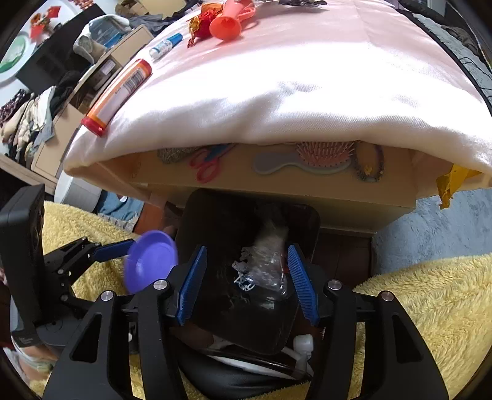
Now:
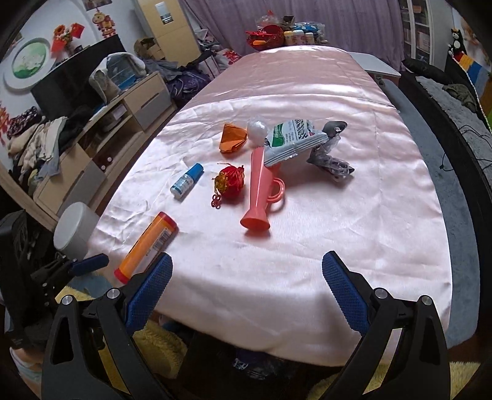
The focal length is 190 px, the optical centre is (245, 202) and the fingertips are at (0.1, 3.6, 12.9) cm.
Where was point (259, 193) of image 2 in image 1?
[230, 11]
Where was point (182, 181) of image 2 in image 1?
[162, 43]
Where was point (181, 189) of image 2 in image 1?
[160, 49]
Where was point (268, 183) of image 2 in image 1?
[239, 8]
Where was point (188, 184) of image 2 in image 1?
[167, 46]
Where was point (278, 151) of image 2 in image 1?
out of view
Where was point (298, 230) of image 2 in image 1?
[272, 30]
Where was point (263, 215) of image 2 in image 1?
[233, 19]
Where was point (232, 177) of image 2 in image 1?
[206, 15]
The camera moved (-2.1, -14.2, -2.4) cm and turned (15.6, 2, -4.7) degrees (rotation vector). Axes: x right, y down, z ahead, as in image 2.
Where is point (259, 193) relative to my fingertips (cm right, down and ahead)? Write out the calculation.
Match in image 1: (230, 11)
Lens distortion: too large to triangulate
Estimated depth: about 18.6 cm
Right of the camera = (x - centre x) * depth / focal length = (259 - 245) * 18.6 / 190 = 1.4 cm
Down from the camera = (y - centre y) * depth / focal length = (193 - 202) * 18.6 / 190 = -0.9 cm
From the fingertips = (right, down, depth) - fingertips = (1.4, -0.9, 18.6) - (0.1, 3.6, 12.9) = (1.3, -4.5, 5.7) cm
Between the fingers? no
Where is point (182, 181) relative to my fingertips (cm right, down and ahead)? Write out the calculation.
Match in image 1: (162, 43)
Lens distortion: too large to triangulate
Estimated depth: about 24.2 cm
Right of the camera: about -8.4 cm
Down from the camera: about -2.9 cm
From the fingertips = (right, down, depth) - fingertips = (-8.4, -2.9, 24.2) - (0.1, 3.6, 12.9) = (-8.5, -6.5, 11.3) cm
Between the fingers? no
